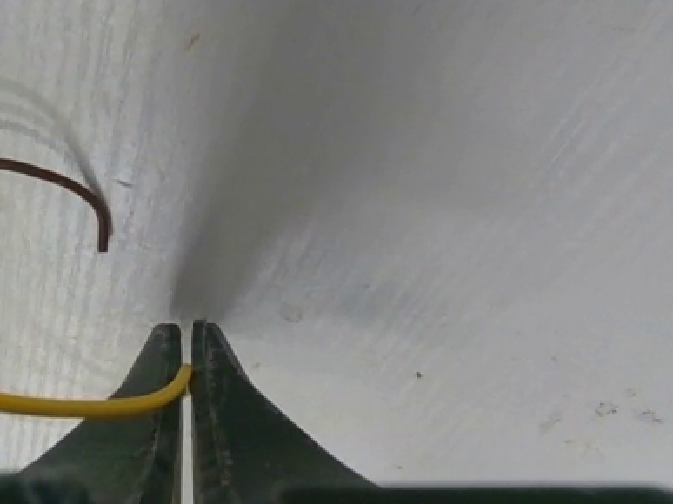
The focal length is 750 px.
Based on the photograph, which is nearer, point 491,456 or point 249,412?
point 249,412

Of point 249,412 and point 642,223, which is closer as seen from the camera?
point 249,412

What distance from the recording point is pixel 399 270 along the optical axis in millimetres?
141

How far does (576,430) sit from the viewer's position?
0.577 ft

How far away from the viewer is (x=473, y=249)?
0.137 metres

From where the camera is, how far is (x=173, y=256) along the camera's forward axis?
0.451ft

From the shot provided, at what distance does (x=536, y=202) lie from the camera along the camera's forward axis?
130 mm

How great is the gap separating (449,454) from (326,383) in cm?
3.9

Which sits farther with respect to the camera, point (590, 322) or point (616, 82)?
point (590, 322)

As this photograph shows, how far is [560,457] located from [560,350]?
0.040m

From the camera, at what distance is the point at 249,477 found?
73 mm

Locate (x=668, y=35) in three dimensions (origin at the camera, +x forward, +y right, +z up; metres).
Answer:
(0.110, 0.044, 0.029)

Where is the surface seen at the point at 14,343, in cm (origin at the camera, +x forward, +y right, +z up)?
(15.6, -7.2, -2.0)

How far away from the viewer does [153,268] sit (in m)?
0.140

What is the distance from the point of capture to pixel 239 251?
137 mm

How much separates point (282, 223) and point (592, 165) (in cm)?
5.0

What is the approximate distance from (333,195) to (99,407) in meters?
0.055

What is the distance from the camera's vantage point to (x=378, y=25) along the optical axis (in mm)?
107

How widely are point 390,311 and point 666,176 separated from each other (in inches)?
2.03

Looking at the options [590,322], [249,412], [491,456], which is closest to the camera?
[249,412]

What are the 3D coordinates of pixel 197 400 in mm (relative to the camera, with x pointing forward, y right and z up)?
(100, -19, -20)

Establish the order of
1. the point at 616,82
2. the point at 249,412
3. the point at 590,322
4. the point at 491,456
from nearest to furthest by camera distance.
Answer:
the point at 249,412
the point at 616,82
the point at 590,322
the point at 491,456
